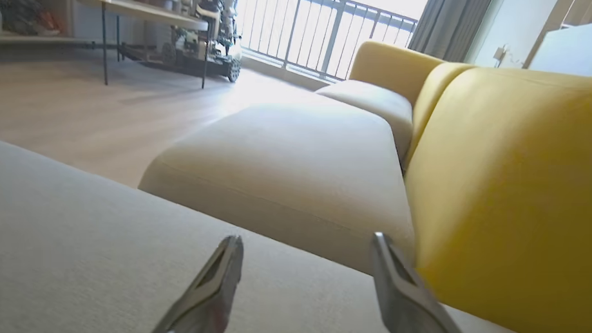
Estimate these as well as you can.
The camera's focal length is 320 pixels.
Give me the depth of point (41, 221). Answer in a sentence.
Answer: The distance between the lens and point (41, 221) is 317 mm.
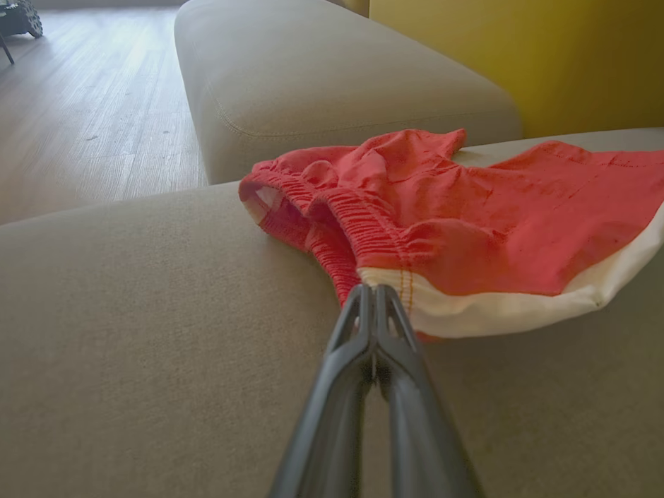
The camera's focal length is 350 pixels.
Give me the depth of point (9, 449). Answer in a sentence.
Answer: The distance between the lens and point (9, 449) is 159 mm.
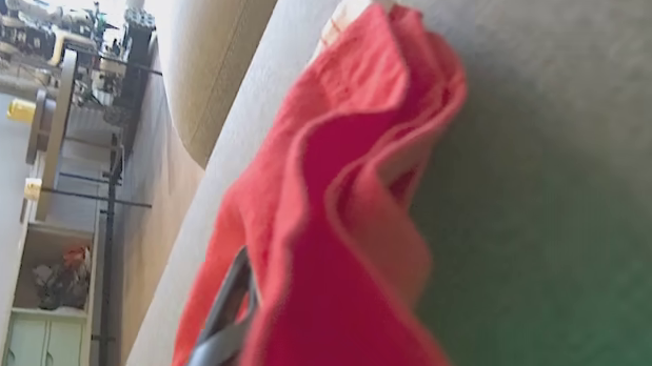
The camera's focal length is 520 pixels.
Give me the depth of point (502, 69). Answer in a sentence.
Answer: The distance between the lens and point (502, 69) is 120 mm.
